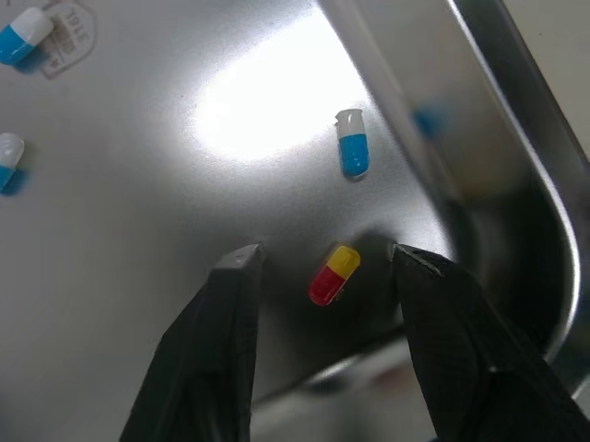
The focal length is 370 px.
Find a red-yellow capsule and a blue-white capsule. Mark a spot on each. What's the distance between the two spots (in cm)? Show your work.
Red-yellow capsule: pixel (343, 262), depth ≈ 10.0 cm
Blue-white capsule: pixel (31, 27), depth ≈ 10.7 cm
Offset in the image plane ≈ 11.6 cm
Depth offset = 10.7 - 10.0 = 0.7 cm
Straight-line distance = √(offset in the image plane² + depth offset²) = √(11.6² + 0.7²) = 11.6 cm
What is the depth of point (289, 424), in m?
0.104
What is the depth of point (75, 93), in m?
0.114
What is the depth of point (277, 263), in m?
0.110
